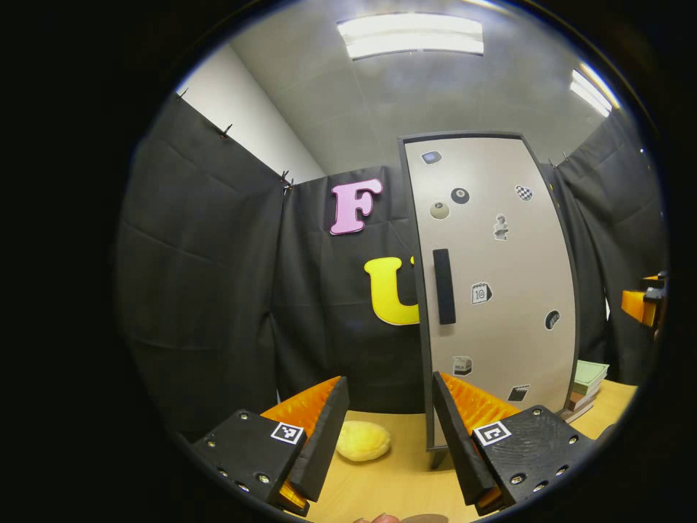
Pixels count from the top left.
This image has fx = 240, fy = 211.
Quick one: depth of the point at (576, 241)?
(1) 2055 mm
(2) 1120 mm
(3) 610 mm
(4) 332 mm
(3) 610 mm

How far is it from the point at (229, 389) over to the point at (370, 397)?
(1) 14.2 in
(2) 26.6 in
(2) 26.6 in

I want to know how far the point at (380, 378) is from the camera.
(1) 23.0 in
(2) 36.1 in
(2) 36.1 in

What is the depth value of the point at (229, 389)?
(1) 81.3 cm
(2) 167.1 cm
(1) 81.3 cm

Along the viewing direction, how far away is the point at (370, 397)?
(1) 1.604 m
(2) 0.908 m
(2) 0.908 m

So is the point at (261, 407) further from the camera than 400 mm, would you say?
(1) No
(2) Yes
(2) Yes

